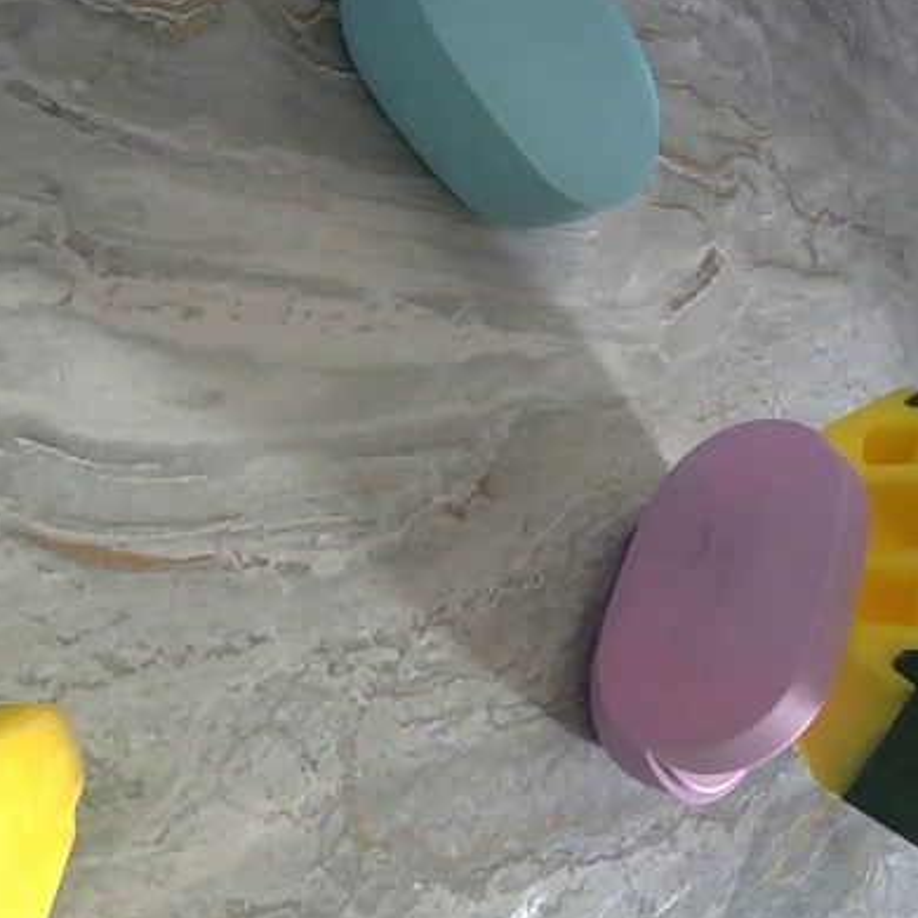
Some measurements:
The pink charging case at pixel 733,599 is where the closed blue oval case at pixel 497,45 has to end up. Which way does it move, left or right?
right
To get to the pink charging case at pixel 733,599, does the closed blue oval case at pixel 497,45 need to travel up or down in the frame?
down
